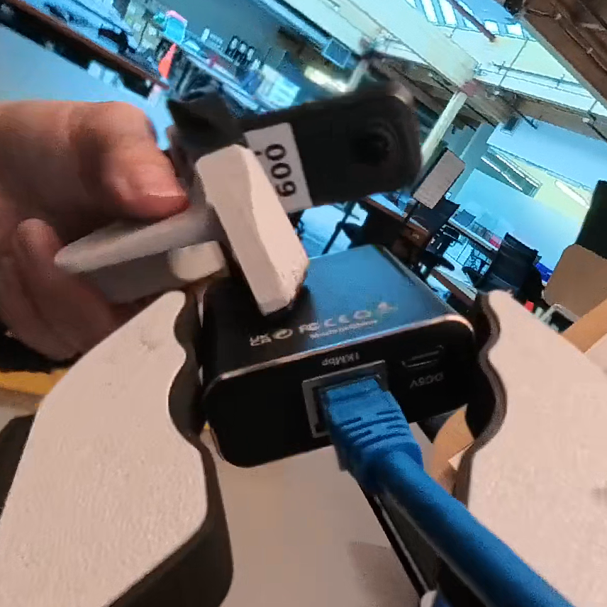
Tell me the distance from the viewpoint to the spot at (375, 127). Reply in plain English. The estimated depth of the spot at (375, 127) from the camera is 24.5 centimetres.
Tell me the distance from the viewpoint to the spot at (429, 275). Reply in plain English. The estimated depth of the spot at (429, 275) from the camera is 452.2 centimetres.
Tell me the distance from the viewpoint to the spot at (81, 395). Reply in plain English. The estimated depth of the spot at (81, 395) from the camera is 9.5 centimetres.
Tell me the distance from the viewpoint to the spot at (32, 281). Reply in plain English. The estimated depth of the spot at (32, 281) from the camera is 18.9 centimetres.
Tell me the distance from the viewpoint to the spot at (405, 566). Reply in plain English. The estimated depth of the spot at (405, 566) from the camera is 44.9 centimetres.
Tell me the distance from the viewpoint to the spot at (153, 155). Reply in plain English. The estimated depth of the spot at (153, 155) from the camera is 17.0 centimetres.
